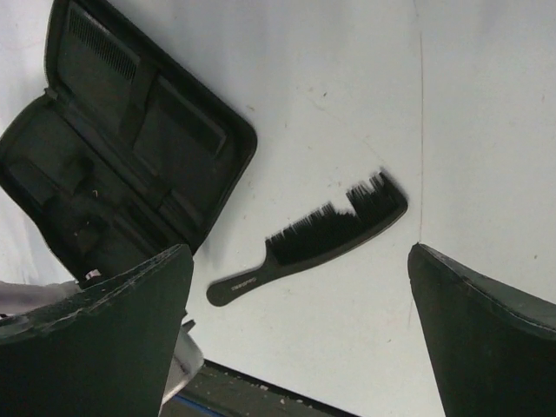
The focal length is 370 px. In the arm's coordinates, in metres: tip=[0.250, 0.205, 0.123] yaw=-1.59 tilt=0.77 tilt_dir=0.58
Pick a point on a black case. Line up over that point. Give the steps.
Black case: at (125, 151)
Going straight down, the gripper lands at: (382, 196)
Gap right in the picture ~ -0.227 m
Gap up in the picture ~ 0.018 m
Picture right, in the arm's axes = (cos(yaw), sin(yaw)) = (cos(-1.59), sin(-1.59)) = (-0.019, -1.000)
Picture up, in the arm's axes = (-sin(yaw), cos(yaw)) = (1.000, -0.019)
Move = gap right * picture right + gap up * picture up = -0.227 * (-0.019, -1.000) + 0.018 * (1.000, -0.019) = (0.022, 0.227) m
Target = tip + move = (0.250, 0.205) + (0.022, 0.227) = (0.272, 0.432) m
Distance to move = sqrt(0.022**2 + 0.227**2) = 0.228 m
Lined up to begin with (within 0.02 m)? 0.228 >= 0.02, so no
